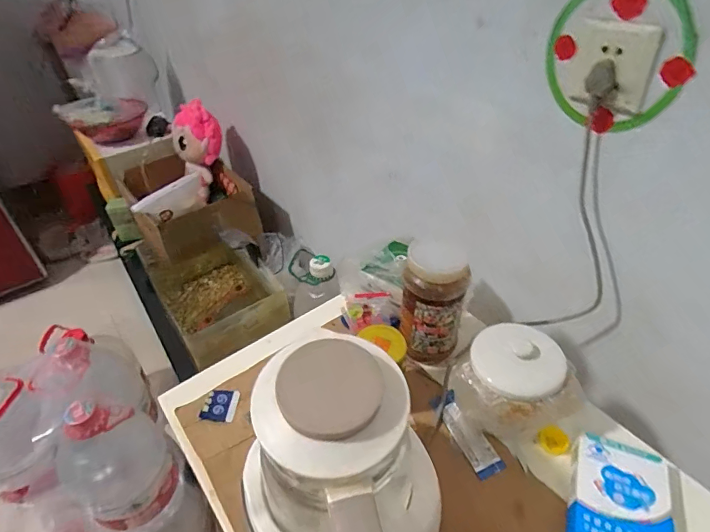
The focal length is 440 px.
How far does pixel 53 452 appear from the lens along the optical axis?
0.875m

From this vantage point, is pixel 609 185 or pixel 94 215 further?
pixel 94 215

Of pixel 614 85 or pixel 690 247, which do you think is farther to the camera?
pixel 690 247

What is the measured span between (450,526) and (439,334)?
206 millimetres

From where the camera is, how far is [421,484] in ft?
1.300

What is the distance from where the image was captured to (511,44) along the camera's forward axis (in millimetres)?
878

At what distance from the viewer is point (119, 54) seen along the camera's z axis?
1521mm

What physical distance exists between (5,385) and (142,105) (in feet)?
3.488

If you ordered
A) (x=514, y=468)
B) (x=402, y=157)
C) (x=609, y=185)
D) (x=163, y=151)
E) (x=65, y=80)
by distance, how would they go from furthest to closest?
(x=65, y=80) > (x=163, y=151) > (x=402, y=157) > (x=609, y=185) > (x=514, y=468)

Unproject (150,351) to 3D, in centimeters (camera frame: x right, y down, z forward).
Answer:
(-93.1, 39.1, 202.5)

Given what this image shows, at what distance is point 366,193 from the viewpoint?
4.049ft

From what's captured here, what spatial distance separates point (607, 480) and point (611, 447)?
0.129 ft

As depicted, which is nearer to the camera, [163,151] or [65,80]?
[163,151]

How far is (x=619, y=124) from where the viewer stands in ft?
1.670

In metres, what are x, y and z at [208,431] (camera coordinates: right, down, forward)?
(-0.175, 0.198, 0.530)

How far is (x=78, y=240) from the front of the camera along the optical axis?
2153 millimetres

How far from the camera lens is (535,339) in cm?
48.9

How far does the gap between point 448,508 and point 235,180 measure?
111.9 centimetres

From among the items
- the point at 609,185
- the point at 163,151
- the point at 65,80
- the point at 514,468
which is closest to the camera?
the point at 514,468

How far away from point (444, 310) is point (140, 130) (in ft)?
4.539

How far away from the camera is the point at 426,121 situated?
103.4 cm

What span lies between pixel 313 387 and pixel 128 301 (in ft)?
6.499

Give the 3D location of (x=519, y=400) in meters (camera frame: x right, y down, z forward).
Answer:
(0.168, 0.138, 0.455)
